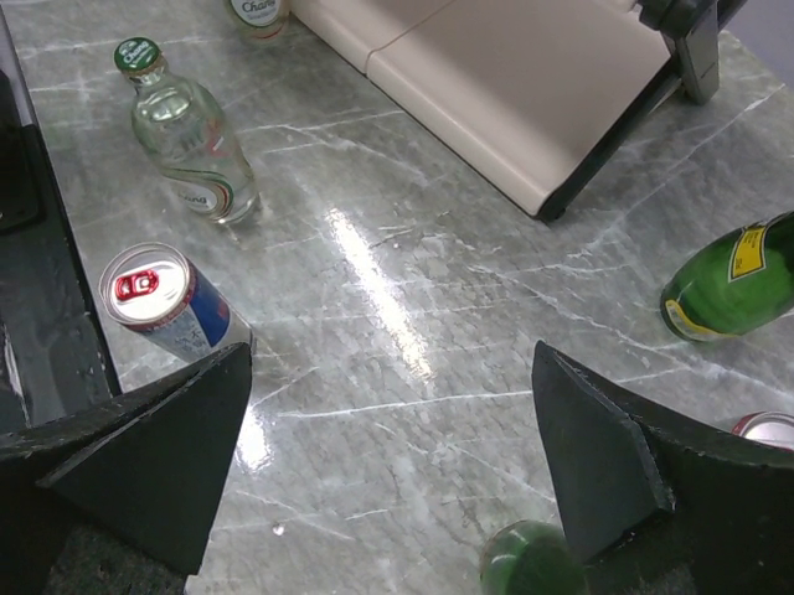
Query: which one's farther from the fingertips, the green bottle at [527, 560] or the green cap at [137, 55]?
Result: the green cap
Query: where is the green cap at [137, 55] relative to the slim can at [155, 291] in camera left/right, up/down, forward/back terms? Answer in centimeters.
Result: left by 2.2 cm / up by 14.5 cm / forward by 1.8 cm
